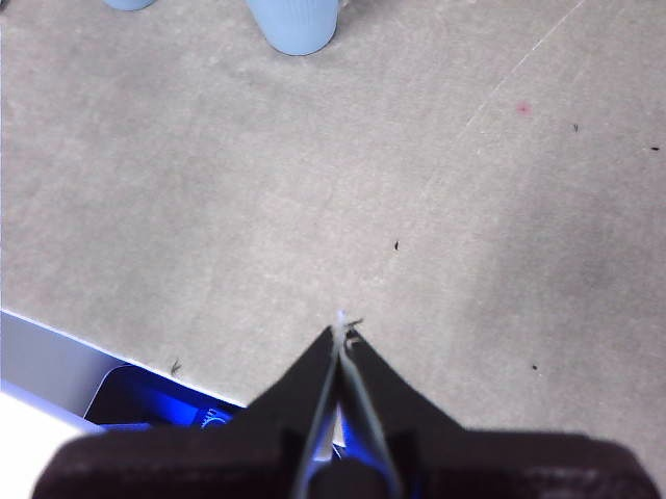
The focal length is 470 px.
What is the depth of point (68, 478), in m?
0.053
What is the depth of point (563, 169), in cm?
31.8
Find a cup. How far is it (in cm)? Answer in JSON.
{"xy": [297, 26], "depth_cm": 30.7}
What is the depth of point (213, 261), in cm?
31.8
